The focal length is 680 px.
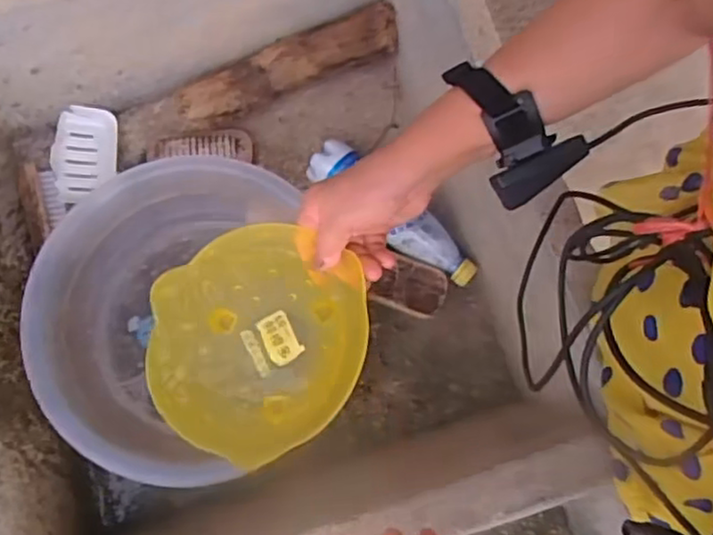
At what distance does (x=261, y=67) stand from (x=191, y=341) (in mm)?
403

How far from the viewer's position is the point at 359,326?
54.1 cm

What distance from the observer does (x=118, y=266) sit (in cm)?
81.4

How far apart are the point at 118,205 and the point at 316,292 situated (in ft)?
0.963

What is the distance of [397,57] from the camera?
0.855m

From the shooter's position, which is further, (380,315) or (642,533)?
(380,315)

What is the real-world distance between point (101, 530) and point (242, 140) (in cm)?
48.5

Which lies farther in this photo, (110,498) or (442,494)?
(110,498)

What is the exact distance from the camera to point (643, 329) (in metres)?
0.494

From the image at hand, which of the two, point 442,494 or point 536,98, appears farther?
point 442,494

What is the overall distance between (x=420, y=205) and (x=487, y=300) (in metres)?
0.313

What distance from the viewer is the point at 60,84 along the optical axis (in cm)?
80.5

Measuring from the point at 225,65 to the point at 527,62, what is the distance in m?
0.498

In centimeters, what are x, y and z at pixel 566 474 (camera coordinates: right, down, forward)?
(18.2, 18.0, 59.9)

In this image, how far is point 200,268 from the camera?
57.0 cm

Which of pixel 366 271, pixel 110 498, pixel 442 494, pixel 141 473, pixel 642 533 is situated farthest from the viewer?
pixel 110 498

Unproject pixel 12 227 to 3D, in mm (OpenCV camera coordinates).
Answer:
(-413, -48, 802)

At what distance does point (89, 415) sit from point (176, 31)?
439 millimetres

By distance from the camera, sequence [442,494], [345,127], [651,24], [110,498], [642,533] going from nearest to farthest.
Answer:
[642,533]
[651,24]
[442,494]
[110,498]
[345,127]

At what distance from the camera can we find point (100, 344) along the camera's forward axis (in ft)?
2.575

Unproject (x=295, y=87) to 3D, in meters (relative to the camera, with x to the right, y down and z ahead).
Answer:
(-0.077, -0.226, 0.855)

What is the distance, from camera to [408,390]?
80.2 cm

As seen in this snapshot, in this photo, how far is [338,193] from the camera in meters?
0.519
